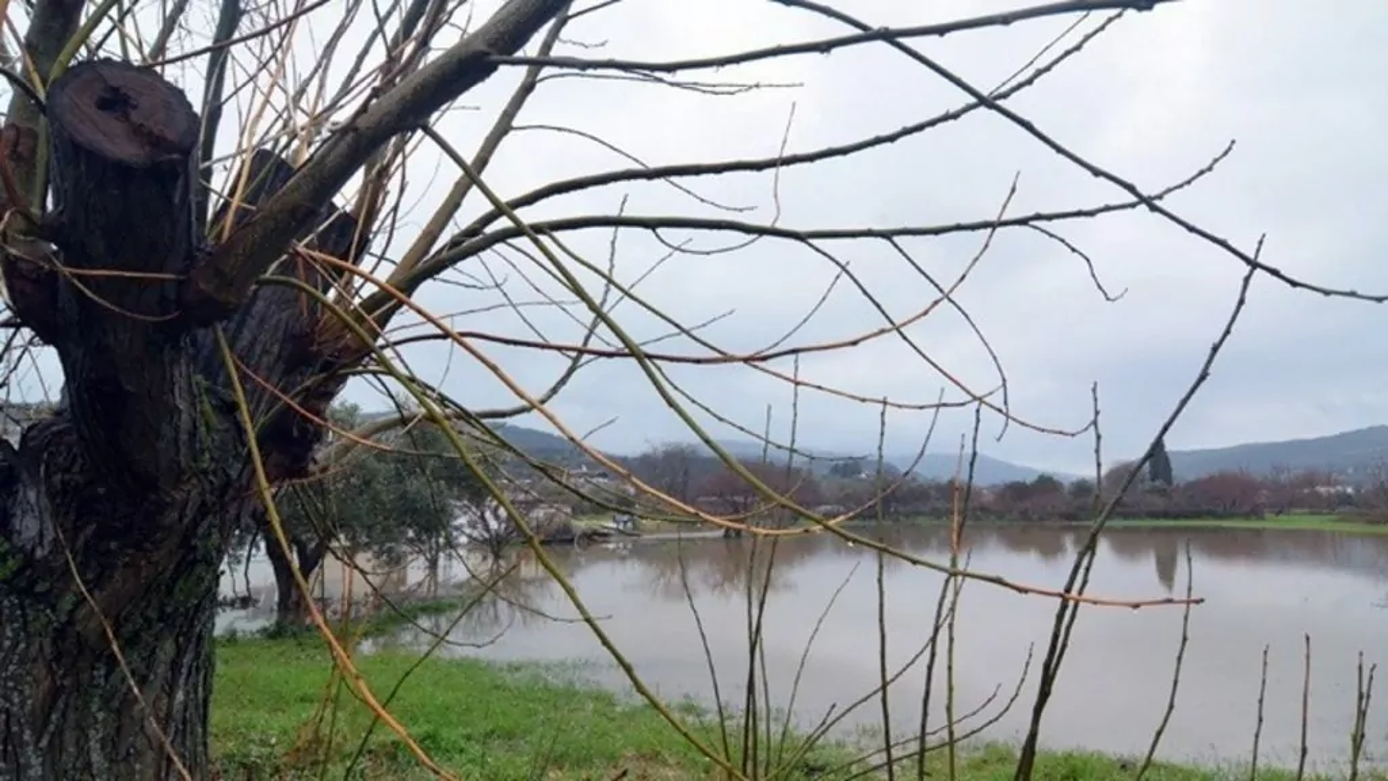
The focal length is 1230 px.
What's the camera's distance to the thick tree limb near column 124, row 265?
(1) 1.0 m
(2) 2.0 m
2
